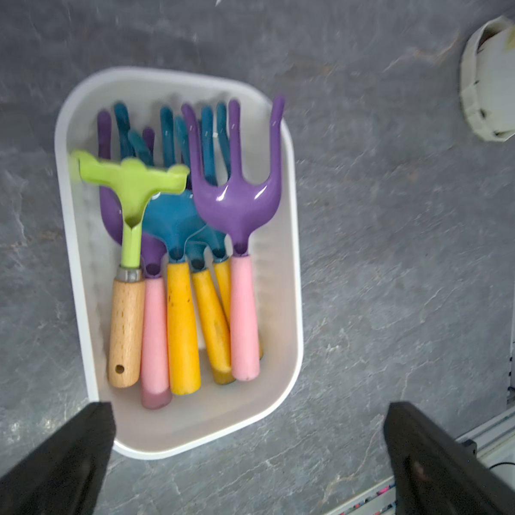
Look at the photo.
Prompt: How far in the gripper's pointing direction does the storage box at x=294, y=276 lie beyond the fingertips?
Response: Around 14.3 cm to go.

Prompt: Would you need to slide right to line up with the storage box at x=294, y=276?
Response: yes

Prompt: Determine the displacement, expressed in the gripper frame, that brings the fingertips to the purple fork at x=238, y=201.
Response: You'd move 0.4 cm to the left, 2.1 cm up and 15.5 cm forward.

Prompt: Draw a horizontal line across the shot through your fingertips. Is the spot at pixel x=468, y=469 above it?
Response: No.

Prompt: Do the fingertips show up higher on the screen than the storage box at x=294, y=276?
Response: No.

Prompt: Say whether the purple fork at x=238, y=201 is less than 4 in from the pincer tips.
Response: no

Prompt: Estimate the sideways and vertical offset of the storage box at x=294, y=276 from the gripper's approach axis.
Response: The sideways and vertical offset from the gripper's axis to the storage box at x=294, y=276 is 4.2 cm to the right and 3.5 cm down.

